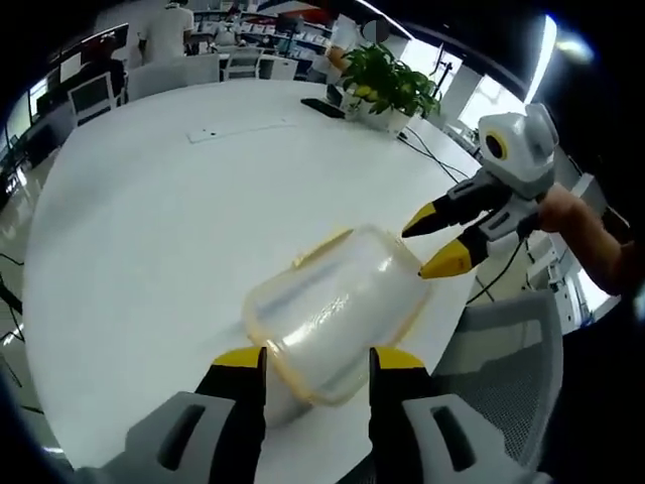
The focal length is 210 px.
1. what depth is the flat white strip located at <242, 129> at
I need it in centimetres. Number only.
41
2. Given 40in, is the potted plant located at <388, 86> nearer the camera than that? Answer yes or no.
yes
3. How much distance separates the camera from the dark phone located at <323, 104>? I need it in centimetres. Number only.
65
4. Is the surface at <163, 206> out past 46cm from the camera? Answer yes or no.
no
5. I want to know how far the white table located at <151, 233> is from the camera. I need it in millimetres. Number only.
213
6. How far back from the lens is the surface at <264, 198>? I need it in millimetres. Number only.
303
